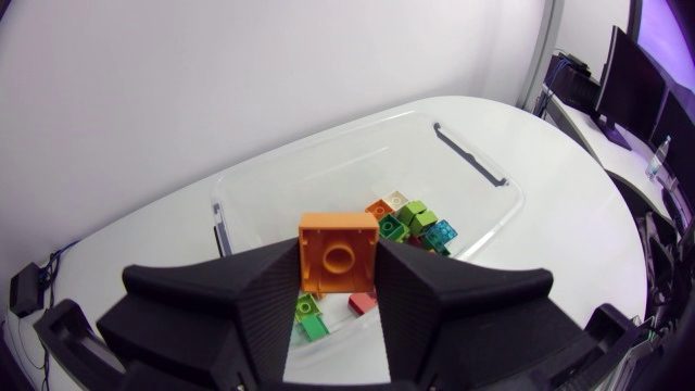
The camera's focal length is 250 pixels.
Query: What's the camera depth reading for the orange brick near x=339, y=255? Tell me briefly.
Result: Approximately 0.100 m.
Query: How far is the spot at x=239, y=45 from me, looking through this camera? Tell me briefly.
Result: Depth: 0.364 m.
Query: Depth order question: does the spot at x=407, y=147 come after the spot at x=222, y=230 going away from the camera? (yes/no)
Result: yes
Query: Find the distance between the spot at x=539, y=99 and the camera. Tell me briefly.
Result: About 1.015 m from the camera.
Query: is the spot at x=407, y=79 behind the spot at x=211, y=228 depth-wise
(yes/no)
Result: yes
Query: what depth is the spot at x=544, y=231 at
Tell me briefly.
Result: Estimated at 0.357 m.
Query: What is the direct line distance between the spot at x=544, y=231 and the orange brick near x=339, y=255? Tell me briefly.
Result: roughly 0.497 m
